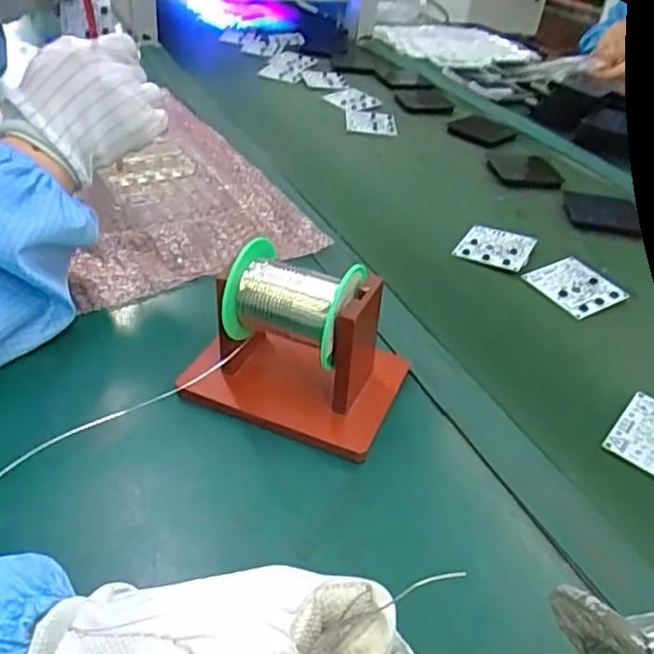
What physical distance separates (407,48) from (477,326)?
37.60 inches

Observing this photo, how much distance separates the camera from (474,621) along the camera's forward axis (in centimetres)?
31.4

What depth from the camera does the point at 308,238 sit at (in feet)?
1.97

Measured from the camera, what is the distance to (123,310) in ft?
1.66

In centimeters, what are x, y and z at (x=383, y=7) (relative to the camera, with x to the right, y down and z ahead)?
(13.2, -75.2, 148.5)

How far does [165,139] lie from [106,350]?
352 millimetres

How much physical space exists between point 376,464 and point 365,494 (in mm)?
22

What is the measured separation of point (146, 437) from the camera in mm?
397

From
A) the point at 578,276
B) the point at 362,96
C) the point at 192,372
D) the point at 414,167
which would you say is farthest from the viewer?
the point at 362,96

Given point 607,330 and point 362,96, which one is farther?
point 362,96

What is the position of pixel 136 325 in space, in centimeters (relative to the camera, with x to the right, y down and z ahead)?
(-15.2, -0.1, 50.2)

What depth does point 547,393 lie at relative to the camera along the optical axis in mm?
468

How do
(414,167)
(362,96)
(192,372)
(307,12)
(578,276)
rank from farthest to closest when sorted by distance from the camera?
(307,12), (362,96), (414,167), (578,276), (192,372)

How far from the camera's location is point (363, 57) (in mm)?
1289

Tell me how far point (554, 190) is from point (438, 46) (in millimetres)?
635

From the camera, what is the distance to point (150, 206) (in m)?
0.63

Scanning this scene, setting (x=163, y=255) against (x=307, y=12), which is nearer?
(x=163, y=255)

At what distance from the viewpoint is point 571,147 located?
0.92m

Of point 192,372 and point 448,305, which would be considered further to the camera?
point 448,305

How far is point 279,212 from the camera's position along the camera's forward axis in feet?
2.10

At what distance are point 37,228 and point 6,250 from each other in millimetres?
24

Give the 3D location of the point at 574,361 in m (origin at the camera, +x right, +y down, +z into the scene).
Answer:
(0.198, 0.028, 0.505)

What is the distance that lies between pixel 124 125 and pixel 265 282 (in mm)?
197
